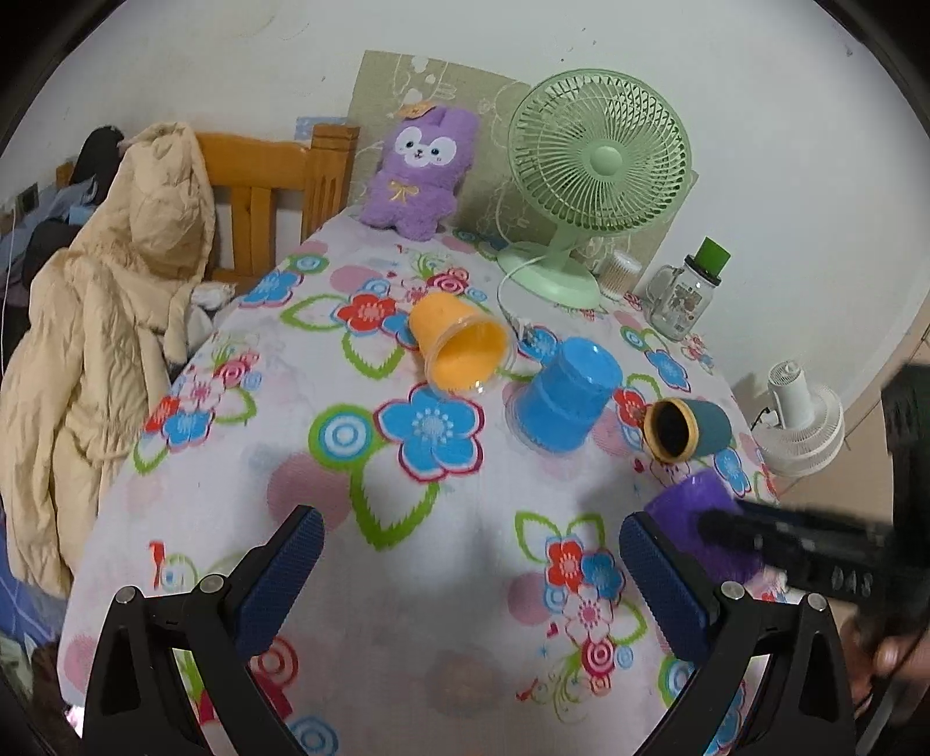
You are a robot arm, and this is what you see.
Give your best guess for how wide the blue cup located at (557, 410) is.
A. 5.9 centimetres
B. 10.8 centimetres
A. 5.9 centimetres
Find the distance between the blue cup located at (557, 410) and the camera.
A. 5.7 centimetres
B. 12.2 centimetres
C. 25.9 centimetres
C. 25.9 centimetres
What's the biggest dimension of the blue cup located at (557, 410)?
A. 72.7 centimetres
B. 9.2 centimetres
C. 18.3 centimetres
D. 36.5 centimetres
B. 9.2 centimetres
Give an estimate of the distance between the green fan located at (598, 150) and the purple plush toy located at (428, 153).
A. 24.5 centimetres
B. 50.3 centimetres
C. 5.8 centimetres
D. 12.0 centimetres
A. 24.5 centimetres
